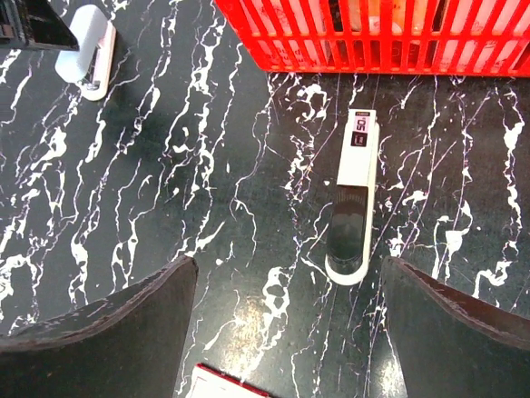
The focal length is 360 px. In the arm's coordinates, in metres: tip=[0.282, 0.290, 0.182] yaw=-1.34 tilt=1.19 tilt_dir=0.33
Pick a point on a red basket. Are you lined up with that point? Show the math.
Red basket: pixel (409, 36)
Going straight down, the gripper lands at: (338, 303)
Gap right in the image ≈ 0.075 m
Gap up in the image ≈ 0.200 m
Image right, in the arm's axes = (cos(yaw), sin(yaw)) = (cos(-1.34), sin(-1.34)) = (0.229, -0.973)
Image up, in the arm's axes = (-sin(yaw), cos(yaw)) = (0.973, 0.229)
Move = gap right × image right + gap up × image up = 0.075 × (0.229, -0.973) + 0.200 × (0.973, 0.229) = (0.212, -0.027) m
Target = tip + move = (0.282, 0.290) + (0.212, -0.027) = (0.494, 0.263) m
Distance to move = √(0.212² + (-0.027)²) = 0.214 m
Lined up (within 0.02 m)? 0.214 ≥ 0.02, so no
